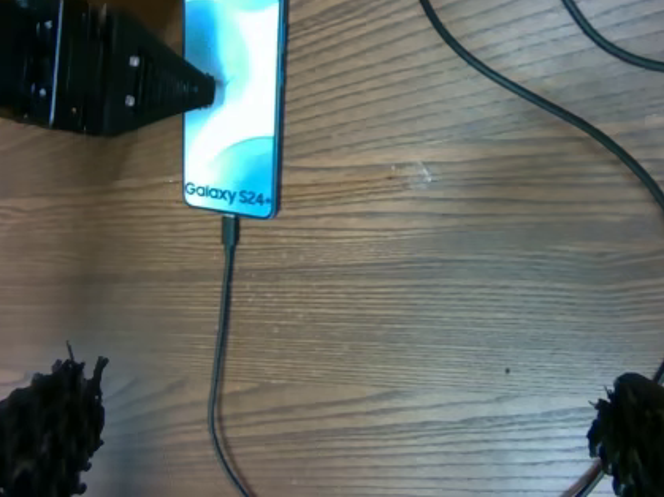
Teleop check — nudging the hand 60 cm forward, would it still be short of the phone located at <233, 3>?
no

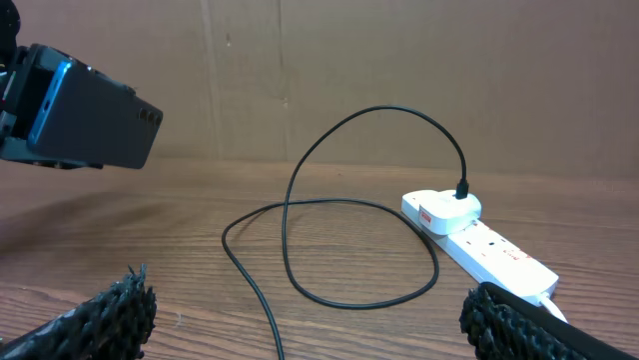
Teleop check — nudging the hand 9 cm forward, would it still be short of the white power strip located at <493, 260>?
yes

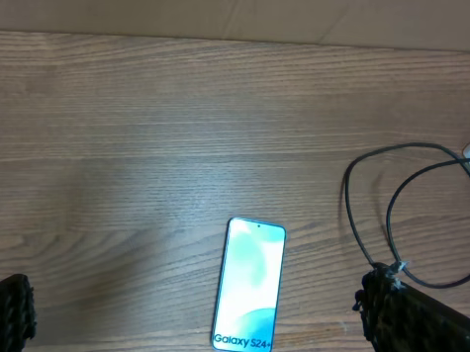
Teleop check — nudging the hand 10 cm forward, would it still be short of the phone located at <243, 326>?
yes

